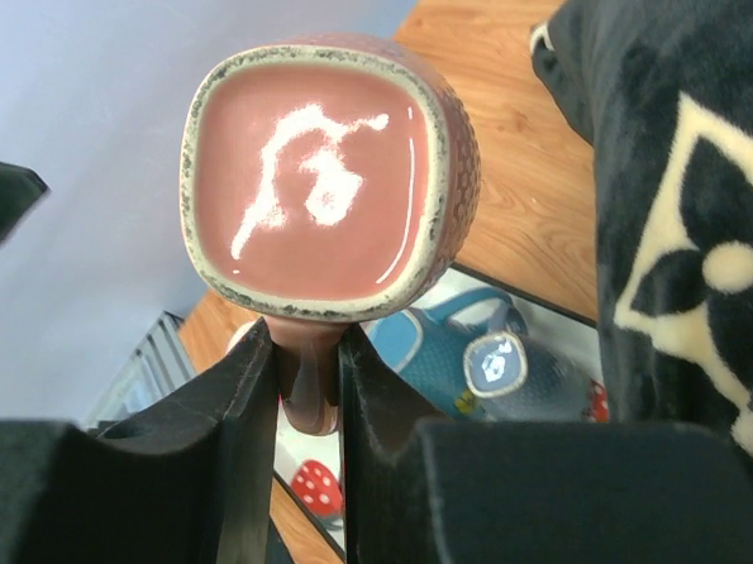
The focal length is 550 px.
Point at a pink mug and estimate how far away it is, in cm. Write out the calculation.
Pixel: (330, 149)
Opposite edges: (186, 123), (425, 290)
Apparent size = sqrt((425 - 186)^2 + (290 - 123)^2) = 292 px
Real size ≈ 5.4 cm
Distance = focal length * real size / apparent size = 550 * 5.4 / 292 = 10.2 cm
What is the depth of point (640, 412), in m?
0.25
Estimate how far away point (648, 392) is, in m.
0.24
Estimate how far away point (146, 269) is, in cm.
79.0
